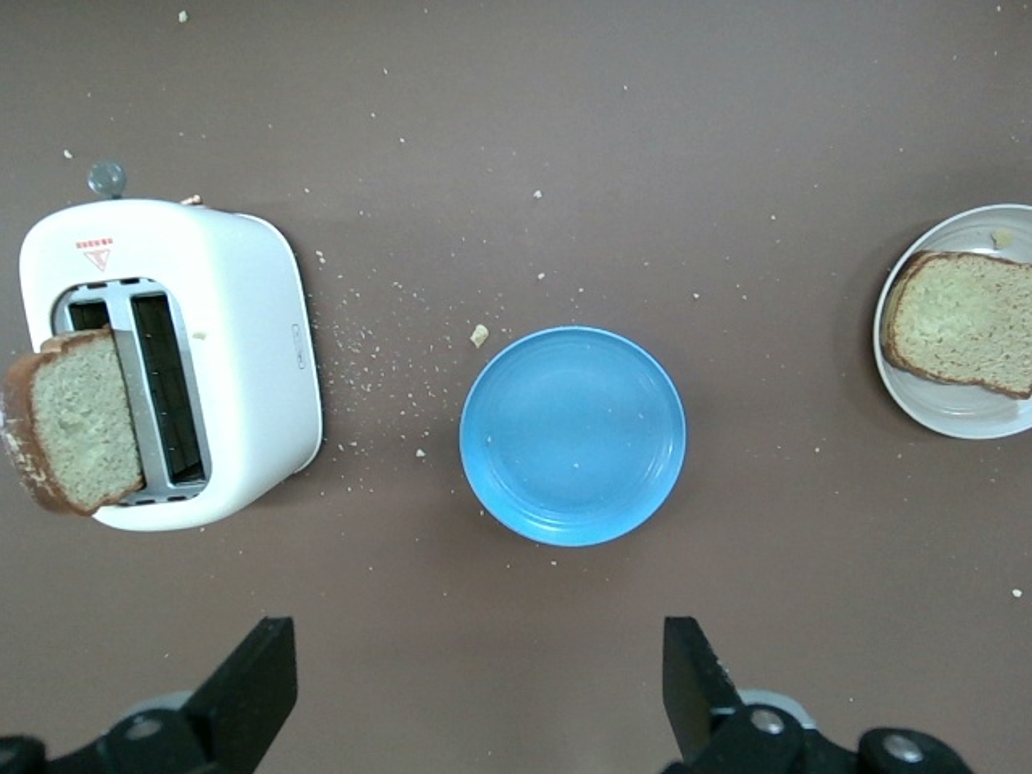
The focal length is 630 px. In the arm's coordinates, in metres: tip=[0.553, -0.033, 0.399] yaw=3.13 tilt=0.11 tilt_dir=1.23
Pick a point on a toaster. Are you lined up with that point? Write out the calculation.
Toaster: pixel (195, 286)
Where the gripper would land: (526, 377)
Error right in the image ~ -0.204 m
Error up in the image ~ 0.088 m
Image right, in the arm's axes = (cos(yaw), sin(yaw)) = (cos(3.13), sin(3.13)) = (-1.000, 0.012)
Image up, in the arm's axes = (-sin(yaw), cos(yaw)) = (-0.012, -1.000)
Move = error right * image right + error up * image up = -0.204 * (-1.000, 0.012) + 0.088 * (-0.012, -1.000) = (0.203, -0.090) m
Target = tip + move = (0.553, -0.033) + (0.203, -0.090) = (0.756, -0.123) m
Distance to move = sqrt(0.203**2 + (-0.090)**2) = 0.222 m
Lined up (within 0.02 m)? 0.222 >= 0.02, so no
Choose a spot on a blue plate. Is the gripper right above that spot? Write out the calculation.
Blue plate: pixel (571, 431)
Where the gripper would land: (526, 377)
Error right in the image ~ 0.040 m
Error up in the image ~ -0.051 m
Image right, in the arm's axes = (cos(yaw), sin(yaw)) = (cos(3.13), sin(3.13)) = (-1.000, 0.012)
Image up, in the arm's axes = (-sin(yaw), cos(yaw)) = (-0.012, -1.000)
Move = error right * image right + error up * image up = 0.040 * (-1.000, 0.012) + (-0.051) * (-0.012, -1.000) = (-0.039, 0.051) m
Target = tip + move = (0.553, -0.033) + (-0.039, 0.051) = (0.514, 0.018) m
Distance to move = sqrt((-0.039)**2 + 0.051**2) = 0.064 m
Lined up (within 0.02 m)? 0.064 >= 0.02, so no
